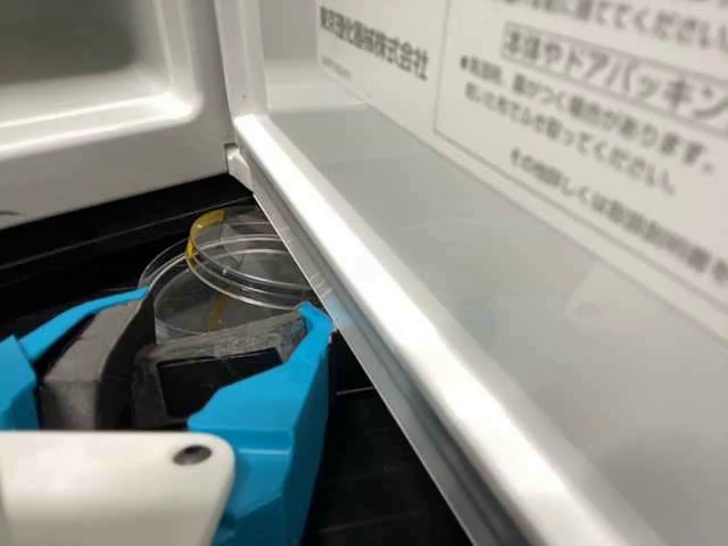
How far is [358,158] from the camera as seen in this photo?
0.419ft

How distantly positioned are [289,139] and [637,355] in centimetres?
14.8

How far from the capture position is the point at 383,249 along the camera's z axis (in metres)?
0.126

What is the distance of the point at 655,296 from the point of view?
57 mm

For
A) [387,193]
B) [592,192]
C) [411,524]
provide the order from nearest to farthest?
[592,192] < [387,193] < [411,524]

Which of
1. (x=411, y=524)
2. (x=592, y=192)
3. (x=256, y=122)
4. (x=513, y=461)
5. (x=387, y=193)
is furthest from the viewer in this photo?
(x=256, y=122)

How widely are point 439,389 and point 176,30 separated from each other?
9.29 inches

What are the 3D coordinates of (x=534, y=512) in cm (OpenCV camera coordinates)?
(2.6, 3.6, 7.7)

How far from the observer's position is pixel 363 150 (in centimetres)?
12.4

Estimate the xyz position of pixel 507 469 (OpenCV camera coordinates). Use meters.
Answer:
(0.023, 0.032, 0.082)

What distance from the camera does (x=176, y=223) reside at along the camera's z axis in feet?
0.907

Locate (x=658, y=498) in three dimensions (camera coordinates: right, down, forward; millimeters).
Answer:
(36, 28, 62)

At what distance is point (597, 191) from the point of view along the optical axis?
0.061 meters

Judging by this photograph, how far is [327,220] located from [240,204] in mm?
157

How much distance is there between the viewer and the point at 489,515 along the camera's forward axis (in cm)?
9.9

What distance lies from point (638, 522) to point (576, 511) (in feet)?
0.033

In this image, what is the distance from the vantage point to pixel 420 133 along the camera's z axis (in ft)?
0.316

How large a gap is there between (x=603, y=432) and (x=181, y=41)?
26.0 cm

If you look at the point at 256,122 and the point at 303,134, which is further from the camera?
the point at 256,122

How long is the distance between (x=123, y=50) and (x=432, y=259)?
326 millimetres

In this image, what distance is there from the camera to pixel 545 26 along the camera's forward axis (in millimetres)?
63

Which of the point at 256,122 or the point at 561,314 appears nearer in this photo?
the point at 561,314

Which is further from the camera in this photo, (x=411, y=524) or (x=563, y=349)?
(x=411, y=524)
